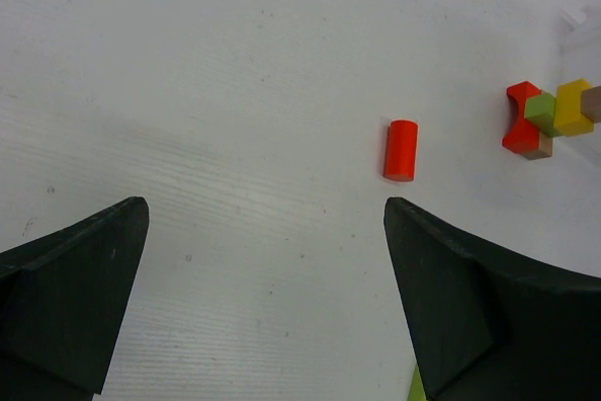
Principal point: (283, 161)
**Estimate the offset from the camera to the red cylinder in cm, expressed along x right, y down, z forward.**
(10.2, -2.1, 34.1)

